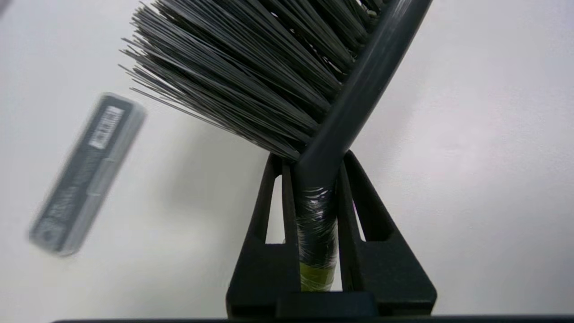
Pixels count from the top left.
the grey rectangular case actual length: 5.1 inches
